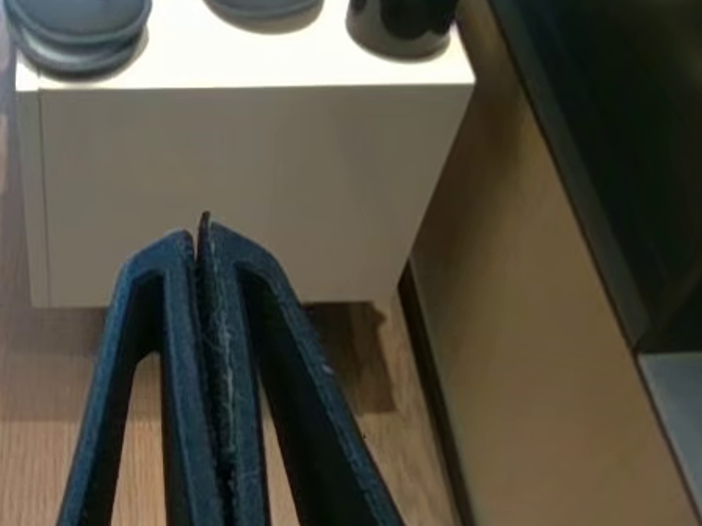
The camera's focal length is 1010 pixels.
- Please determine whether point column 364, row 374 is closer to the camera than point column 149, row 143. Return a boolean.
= False
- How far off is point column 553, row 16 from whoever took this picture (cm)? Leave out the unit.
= 90.2
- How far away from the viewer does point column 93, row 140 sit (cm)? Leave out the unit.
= 84.0
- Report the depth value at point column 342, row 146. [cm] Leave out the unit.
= 91.2
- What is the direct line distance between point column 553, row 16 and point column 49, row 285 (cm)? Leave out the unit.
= 51.9
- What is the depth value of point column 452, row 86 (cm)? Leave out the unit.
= 88.9
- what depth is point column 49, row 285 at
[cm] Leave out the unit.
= 97.5
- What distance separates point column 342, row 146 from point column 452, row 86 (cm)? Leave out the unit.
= 10.3
